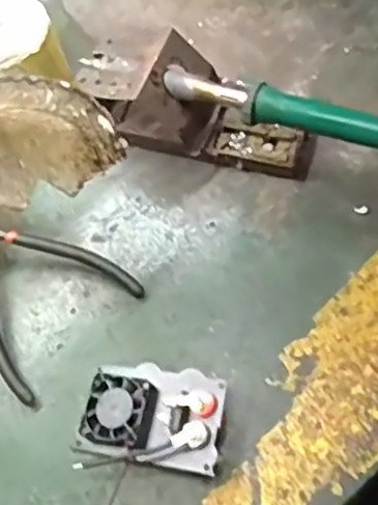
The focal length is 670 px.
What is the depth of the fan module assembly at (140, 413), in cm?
41.7
